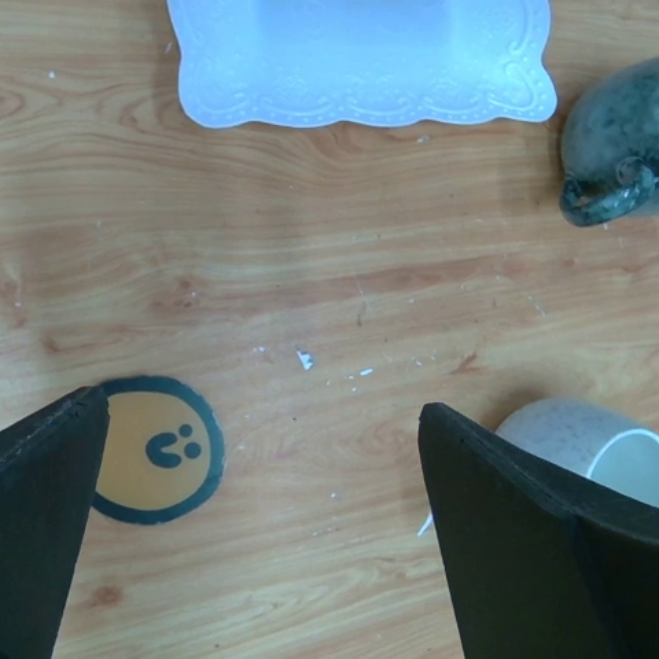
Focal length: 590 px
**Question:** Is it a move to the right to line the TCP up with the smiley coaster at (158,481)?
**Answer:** No.

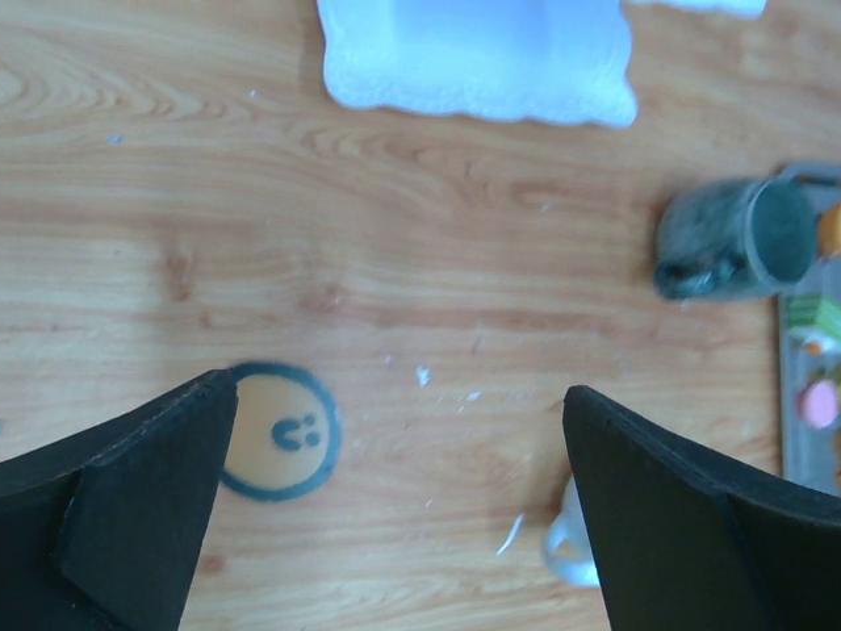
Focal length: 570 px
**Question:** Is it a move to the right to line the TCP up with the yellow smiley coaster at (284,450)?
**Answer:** No.

